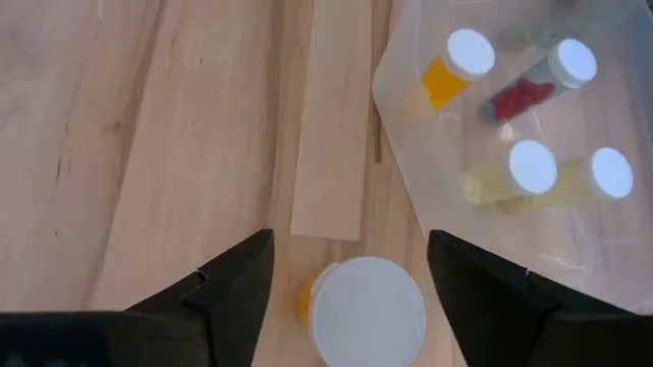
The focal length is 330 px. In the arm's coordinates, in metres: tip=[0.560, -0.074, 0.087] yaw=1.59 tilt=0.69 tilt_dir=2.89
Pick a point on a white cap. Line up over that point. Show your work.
White cap: at (366, 310)
Spot straight below the gripper: (311, 261)
Offset right in the image: about 0.010 m
Offset up in the image: about -0.023 m
Image right, in the arm's axes = (cos(yaw), sin(yaw)) = (cos(1.59), sin(1.59)) = (-0.019, 1.000)
Image up, in the arm's axes = (-sin(yaw), cos(yaw)) = (-1.000, -0.019)
Move = offset right * image right + offset up * image up = 0.010 * (-0.019, 1.000) + (-0.023) * (-1.000, -0.019) = (0.023, 0.010) m
Target = tip + move = (0.560, -0.074) + (0.023, 0.010) = (0.583, -0.064) m
Distance to move = sqrt(0.023^2 + 0.010^2) = 0.025 m
Lined up to begin with (within 0.02 m)? 0.025 >= 0.02, so no
